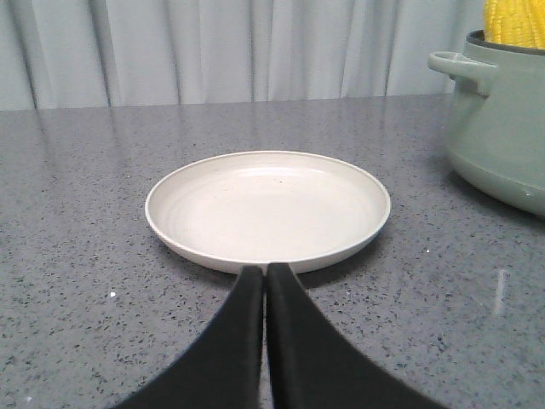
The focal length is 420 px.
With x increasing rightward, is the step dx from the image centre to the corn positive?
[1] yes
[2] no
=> 1
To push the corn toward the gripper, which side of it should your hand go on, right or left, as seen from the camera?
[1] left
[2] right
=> 2
